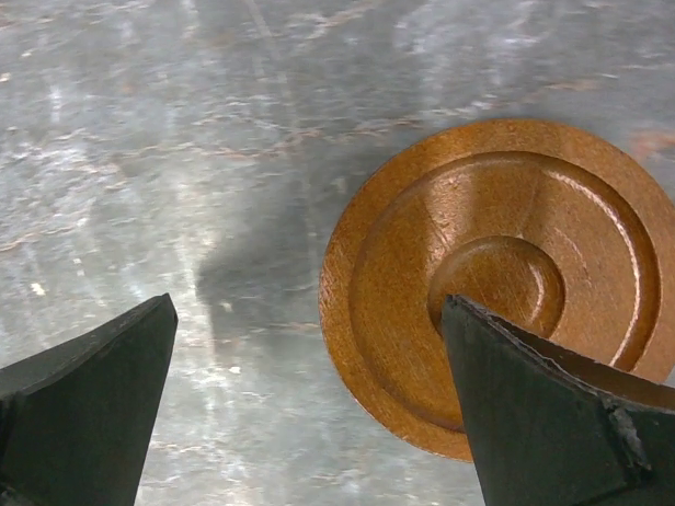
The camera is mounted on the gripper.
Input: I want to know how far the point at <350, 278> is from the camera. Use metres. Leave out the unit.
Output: 0.150
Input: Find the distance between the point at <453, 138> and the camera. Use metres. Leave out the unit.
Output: 0.143
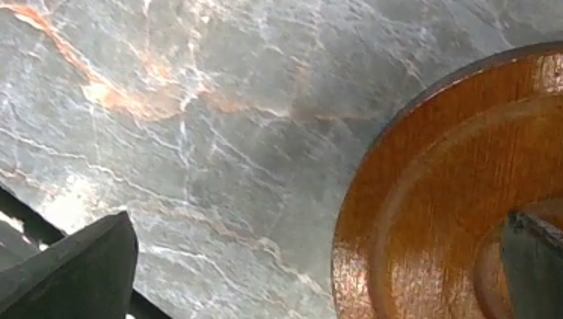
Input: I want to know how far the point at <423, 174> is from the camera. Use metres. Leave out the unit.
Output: 0.149
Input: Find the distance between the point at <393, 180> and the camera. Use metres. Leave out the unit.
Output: 0.152
